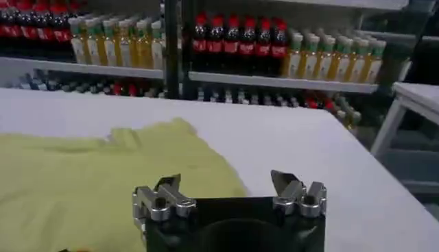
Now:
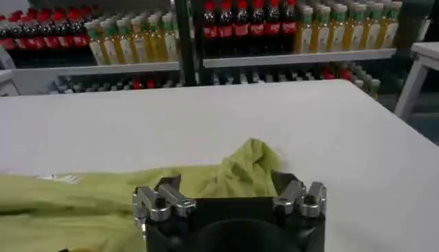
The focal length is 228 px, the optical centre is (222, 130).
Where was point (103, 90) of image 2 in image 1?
[81, 89]
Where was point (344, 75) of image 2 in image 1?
[328, 105]
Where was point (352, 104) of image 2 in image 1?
[331, 137]
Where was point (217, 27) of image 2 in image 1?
[206, 41]
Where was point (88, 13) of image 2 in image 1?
[74, 9]
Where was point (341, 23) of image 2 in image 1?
[328, 54]
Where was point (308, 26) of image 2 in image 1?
[296, 52]
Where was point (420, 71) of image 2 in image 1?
[399, 110]
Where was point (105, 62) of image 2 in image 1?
[85, 61]
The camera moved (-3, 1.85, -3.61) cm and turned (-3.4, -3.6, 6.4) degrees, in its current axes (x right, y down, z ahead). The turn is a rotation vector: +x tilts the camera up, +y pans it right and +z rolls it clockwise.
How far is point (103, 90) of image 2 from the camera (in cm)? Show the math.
Match in image 1: (81, 89)
Lens distortion: small
With the camera's turn undone = (81, 89) rotated by (3.4, 3.6, -6.4) degrees = (94, 92)
Disparity in x = 94 - 103 = -9 px, too small to triangulate
Depth ≈ 124.8 cm
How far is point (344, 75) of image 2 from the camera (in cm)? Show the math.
Match in image 1: (328, 105)
Lens distortion: small
With the camera's turn undone = (328, 105) rotated by (3.4, 3.6, -6.4) degrees = (343, 77)
Disparity in y = 77 - 75 = 2 px, too small to triangulate
Depth ≈ 111.7 cm
